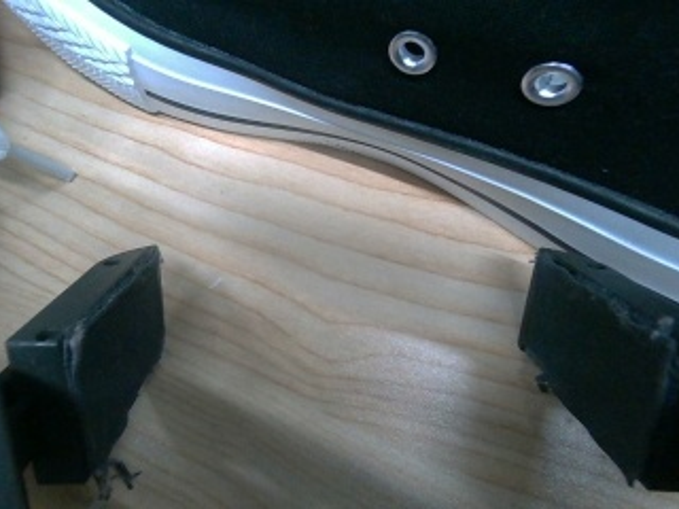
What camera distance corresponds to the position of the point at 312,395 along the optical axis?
0.343 ft

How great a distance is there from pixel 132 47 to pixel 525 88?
86mm

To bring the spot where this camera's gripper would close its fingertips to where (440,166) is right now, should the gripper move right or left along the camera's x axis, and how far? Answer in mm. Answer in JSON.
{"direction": "right", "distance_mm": 24}

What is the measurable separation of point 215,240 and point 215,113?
0.033 meters

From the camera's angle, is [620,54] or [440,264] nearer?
[620,54]

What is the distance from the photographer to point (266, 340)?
0.352 ft

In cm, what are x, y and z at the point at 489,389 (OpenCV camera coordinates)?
(3.3, 3.0, 10.7)

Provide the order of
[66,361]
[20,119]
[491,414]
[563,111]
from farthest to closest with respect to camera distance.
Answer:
1. [20,119]
2. [491,414]
3. [563,111]
4. [66,361]

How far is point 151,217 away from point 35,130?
1.93 inches

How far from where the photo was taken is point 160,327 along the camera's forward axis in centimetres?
9.1

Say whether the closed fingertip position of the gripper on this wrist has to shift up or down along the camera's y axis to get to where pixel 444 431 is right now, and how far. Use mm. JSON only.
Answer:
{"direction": "down", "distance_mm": 33}

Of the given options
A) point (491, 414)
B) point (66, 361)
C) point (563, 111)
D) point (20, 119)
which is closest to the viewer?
point (66, 361)

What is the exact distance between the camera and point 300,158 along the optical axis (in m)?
0.126

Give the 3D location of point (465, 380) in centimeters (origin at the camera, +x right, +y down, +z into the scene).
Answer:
(2.8, 2.8, 10.7)

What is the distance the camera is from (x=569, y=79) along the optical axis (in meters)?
0.075

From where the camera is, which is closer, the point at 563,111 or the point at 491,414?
the point at 563,111

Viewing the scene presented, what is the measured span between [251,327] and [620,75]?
0.084 meters

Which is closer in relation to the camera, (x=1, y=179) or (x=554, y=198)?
(x=554, y=198)

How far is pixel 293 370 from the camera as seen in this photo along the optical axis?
0.347ft

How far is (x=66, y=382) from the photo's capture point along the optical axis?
0.059 metres

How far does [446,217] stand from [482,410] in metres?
0.047

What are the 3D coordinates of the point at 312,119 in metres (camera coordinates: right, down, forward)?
(-0.006, -0.032, 0.108)

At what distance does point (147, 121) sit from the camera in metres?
0.129

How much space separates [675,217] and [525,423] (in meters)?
0.051

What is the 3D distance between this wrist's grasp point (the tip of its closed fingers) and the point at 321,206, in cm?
2.1

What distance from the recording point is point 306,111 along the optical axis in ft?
0.346

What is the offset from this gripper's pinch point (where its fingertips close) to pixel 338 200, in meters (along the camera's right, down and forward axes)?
(0.001, -0.021, 0.009)
